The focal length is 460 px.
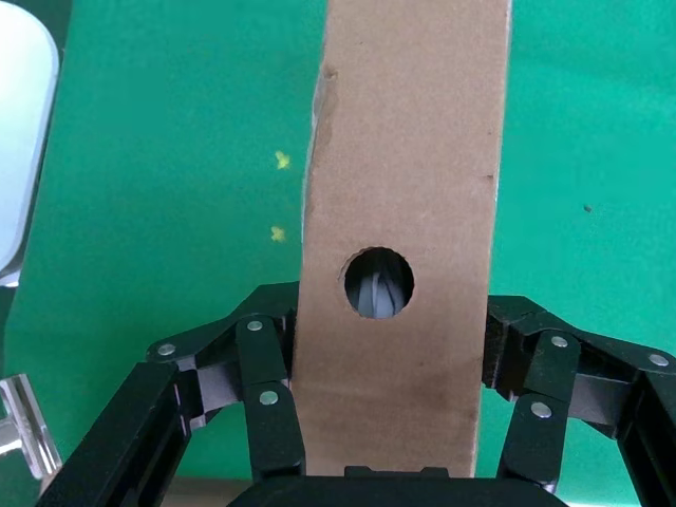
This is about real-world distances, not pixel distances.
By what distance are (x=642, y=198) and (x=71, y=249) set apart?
1.537 feet

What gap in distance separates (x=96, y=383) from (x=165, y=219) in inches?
5.44

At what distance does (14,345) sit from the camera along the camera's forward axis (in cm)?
35.4

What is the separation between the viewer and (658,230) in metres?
0.383

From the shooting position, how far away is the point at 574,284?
37.7 centimetres

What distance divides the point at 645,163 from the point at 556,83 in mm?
102

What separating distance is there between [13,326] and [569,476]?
456 millimetres

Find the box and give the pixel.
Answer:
[404, 158]

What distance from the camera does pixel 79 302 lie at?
359mm

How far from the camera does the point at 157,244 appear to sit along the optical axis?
0.364 meters

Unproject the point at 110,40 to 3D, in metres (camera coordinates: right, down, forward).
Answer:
(-0.181, -0.169, 0.369)

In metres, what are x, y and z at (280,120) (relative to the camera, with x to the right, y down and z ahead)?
(-0.046, -0.106, 0.372)

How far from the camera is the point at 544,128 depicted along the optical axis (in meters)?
0.381

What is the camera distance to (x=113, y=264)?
361 mm

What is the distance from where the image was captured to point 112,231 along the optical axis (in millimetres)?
363
